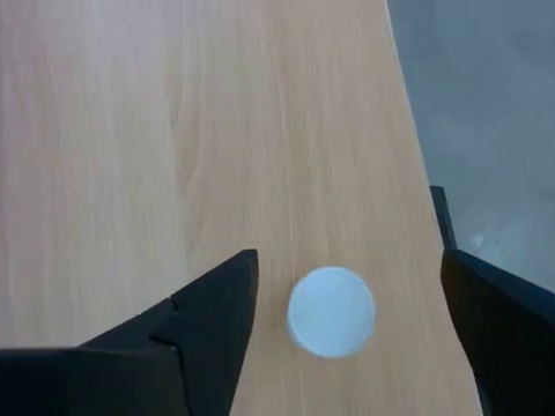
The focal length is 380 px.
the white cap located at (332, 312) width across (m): 0.03
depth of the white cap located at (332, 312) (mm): 113
